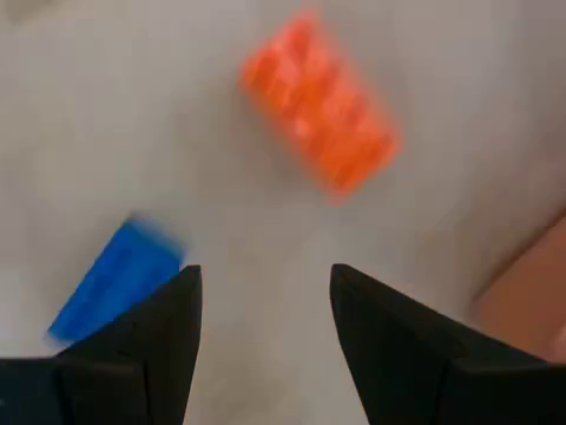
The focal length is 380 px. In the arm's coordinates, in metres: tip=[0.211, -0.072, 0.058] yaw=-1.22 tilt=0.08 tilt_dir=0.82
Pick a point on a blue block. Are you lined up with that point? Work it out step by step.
Blue block: at (138, 261)
Spot straight below the gripper: (257, 215)
Error right in the picture ≈ -0.049 m
Error up in the picture ≈ -0.015 m
Picture right, in the arm's axes = (cos(yaw), sin(yaw)) = (cos(-1.22), sin(-1.22)) = (0.344, -0.939)
Picture up, in the arm's axes = (-sin(yaw), cos(yaw)) = (0.939, 0.344)
Move = error right × picture right + error up × picture up = -0.049 × (0.344, -0.939) + (-0.015) × (0.939, 0.344) = (-0.031, 0.041) m
Target = tip + move = (0.211, -0.072) + (-0.031, 0.041) = (0.180, -0.031) m
Length of the move = √((-0.031)² + 0.041²) = 0.051 m
Lined up (within 0.02 m)? 0.051 ≥ 0.02, so no
